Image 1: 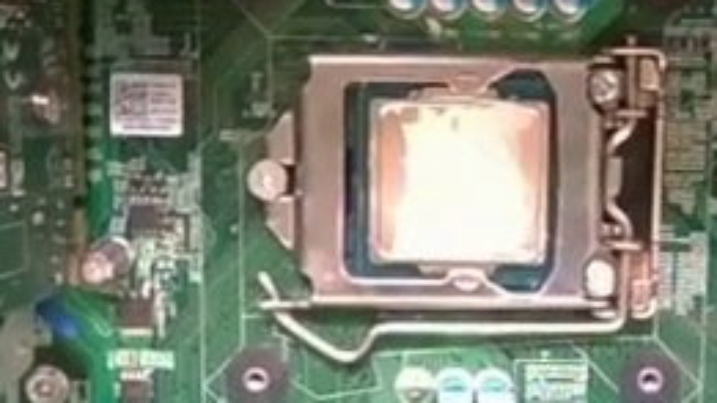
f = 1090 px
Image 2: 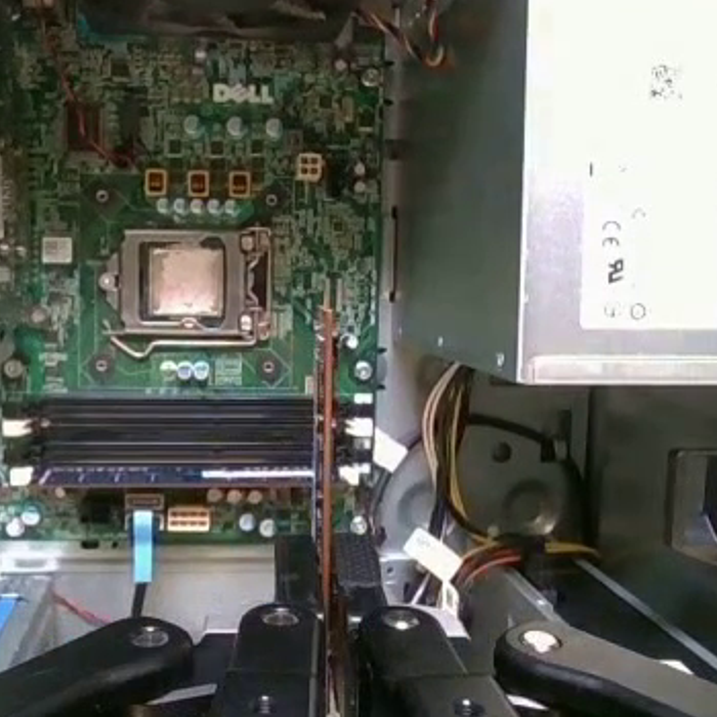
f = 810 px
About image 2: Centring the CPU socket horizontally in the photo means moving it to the right.
